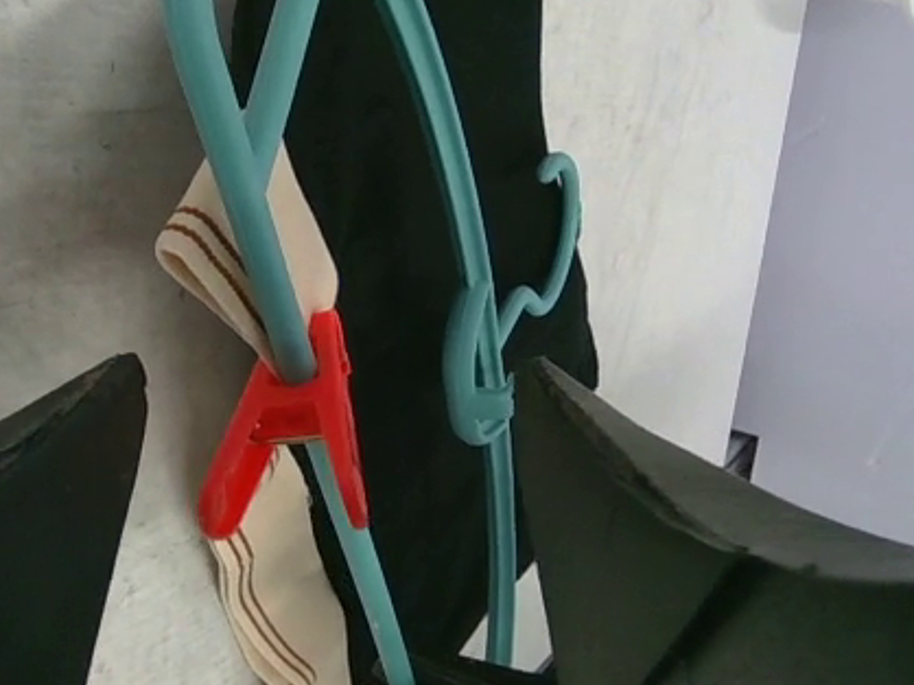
Is the black underwear seen at (388, 112) further left than the gripper is? -> Nope.
What is the depth gap between the gripper fingertips and the black underwear seen at (388, 112), along the approach direction only? -> Approx. 11.7 centimeters.
How far left/right must the TCP travel to sit in line with the red clip seen at (280, 430)? -> Left 0.9 centimeters.
